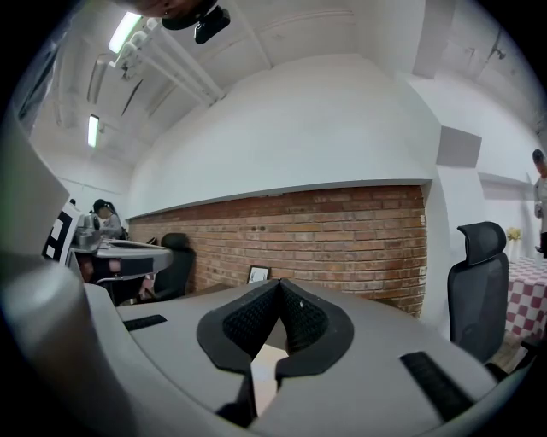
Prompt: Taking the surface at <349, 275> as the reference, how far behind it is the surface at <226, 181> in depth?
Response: 23.5cm behind.

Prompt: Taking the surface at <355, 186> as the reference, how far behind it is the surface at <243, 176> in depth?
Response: 18.6cm behind.

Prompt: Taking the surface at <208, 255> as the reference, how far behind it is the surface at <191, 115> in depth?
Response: 38.1cm behind.

